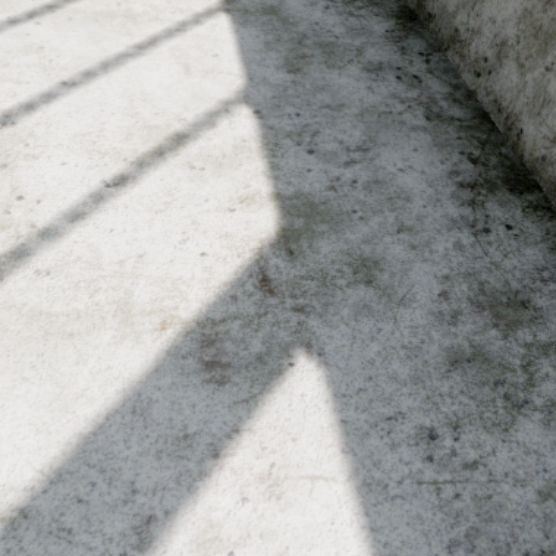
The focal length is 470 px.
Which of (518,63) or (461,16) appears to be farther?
(461,16)

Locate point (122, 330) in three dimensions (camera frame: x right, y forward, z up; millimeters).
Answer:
(-400, 1231, -129)

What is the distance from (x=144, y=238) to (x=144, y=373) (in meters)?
0.41

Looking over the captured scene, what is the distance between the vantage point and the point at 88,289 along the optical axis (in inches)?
50.4

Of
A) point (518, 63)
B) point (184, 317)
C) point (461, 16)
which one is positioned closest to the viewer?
point (184, 317)

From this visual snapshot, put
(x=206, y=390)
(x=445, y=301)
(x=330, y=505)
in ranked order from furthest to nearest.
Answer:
(x=445, y=301), (x=206, y=390), (x=330, y=505)

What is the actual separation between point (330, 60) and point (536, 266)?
47.5 inches

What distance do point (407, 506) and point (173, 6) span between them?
86.6 inches

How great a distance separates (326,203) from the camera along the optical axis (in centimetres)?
154

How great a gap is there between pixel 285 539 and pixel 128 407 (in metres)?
0.44

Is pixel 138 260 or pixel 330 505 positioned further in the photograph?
pixel 138 260

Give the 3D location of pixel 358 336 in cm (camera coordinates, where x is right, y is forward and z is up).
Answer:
(22, 130, -15)

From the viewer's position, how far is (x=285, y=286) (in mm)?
1356

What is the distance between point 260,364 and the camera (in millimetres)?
1228

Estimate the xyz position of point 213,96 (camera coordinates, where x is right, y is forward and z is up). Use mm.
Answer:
(-256, 1776, 722)

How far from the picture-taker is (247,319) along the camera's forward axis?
1290 mm

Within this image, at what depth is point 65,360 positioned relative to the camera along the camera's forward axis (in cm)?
118

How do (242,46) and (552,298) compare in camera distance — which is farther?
(242,46)

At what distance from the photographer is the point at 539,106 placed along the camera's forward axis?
1.65m

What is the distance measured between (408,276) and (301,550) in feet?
2.50

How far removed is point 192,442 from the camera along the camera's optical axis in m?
1.12

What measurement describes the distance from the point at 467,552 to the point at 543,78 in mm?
1494

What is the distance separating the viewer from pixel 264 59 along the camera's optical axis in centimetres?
195
